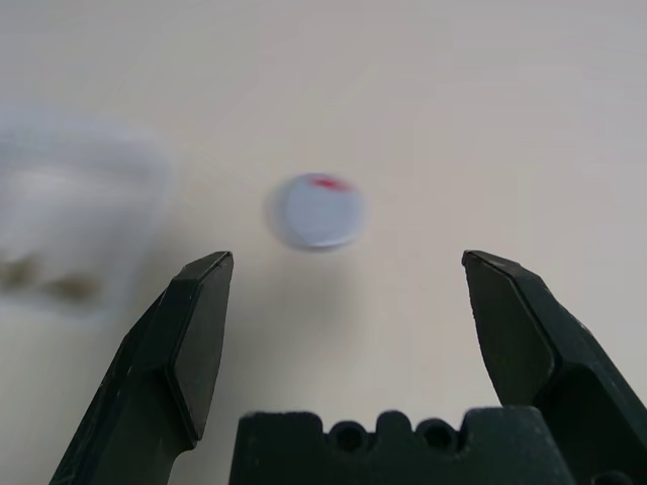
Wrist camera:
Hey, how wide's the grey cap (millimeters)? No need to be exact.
49mm.
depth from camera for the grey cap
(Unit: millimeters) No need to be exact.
233mm.
